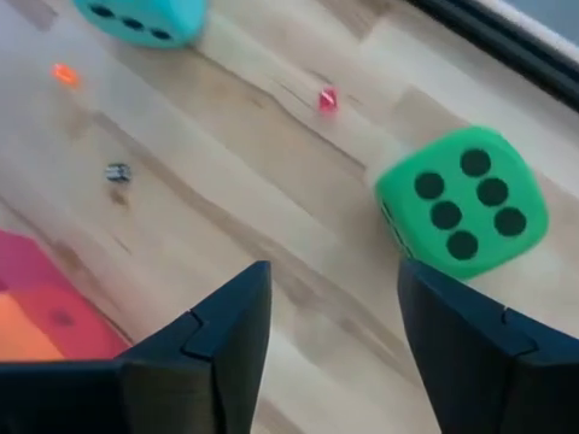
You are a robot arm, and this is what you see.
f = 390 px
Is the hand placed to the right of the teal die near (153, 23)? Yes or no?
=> yes
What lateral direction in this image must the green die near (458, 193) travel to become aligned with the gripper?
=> left
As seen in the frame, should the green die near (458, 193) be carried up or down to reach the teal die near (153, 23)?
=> up
